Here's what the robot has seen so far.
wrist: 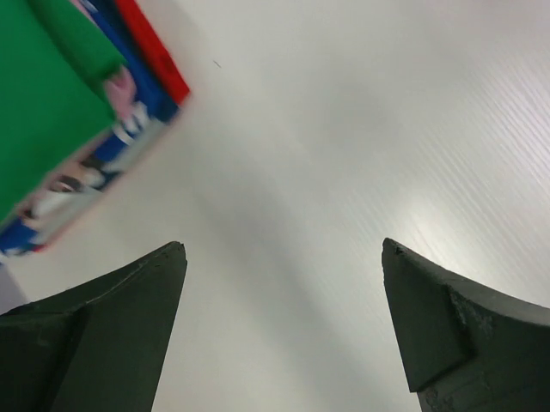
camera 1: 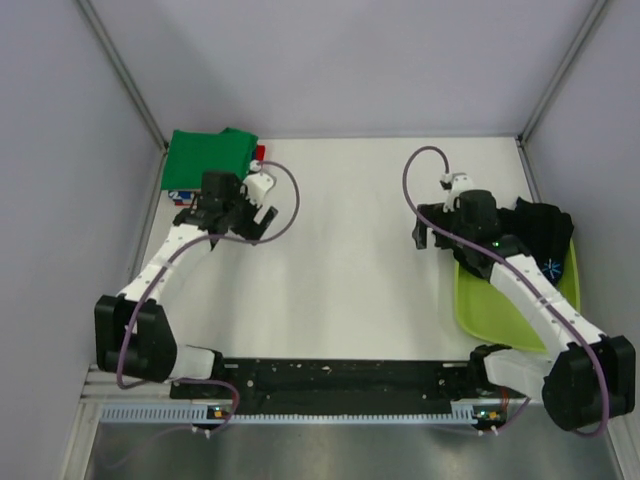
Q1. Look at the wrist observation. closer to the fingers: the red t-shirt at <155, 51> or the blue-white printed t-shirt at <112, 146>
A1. blue-white printed t-shirt

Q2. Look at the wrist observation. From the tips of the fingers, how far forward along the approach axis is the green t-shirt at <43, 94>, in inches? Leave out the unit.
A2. 3.9

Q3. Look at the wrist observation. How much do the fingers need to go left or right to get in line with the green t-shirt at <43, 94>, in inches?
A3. left 5.7

